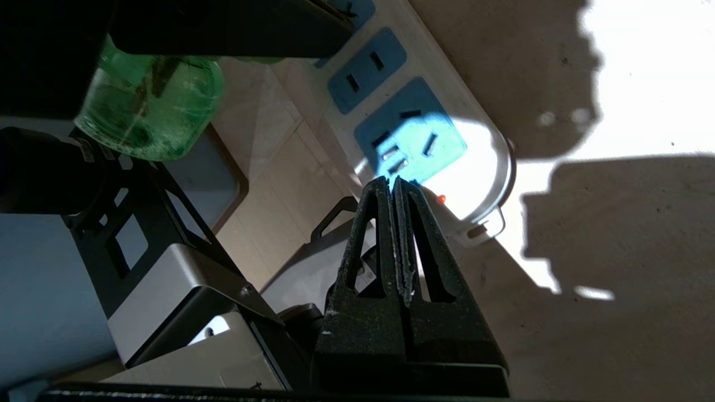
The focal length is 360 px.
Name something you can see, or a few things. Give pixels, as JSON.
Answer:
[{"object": "bottle", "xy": [151, 111]}]

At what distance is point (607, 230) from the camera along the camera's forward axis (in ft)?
0.387

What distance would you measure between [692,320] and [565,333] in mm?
35

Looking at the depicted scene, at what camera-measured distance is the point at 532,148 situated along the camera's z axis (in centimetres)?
13.2

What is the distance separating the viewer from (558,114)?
5.02 inches

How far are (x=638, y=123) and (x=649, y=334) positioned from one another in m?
0.067

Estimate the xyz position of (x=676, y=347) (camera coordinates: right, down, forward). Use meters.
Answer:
(0.097, 0.044, 0.109)

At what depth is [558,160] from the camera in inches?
5.00

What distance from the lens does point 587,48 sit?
12.3 centimetres

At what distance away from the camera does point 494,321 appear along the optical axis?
138 mm

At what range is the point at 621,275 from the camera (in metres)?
0.116

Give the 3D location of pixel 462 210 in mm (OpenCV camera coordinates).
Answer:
(39, 3, 135)

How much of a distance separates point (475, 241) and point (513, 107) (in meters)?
0.053

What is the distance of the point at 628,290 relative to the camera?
0.377 ft
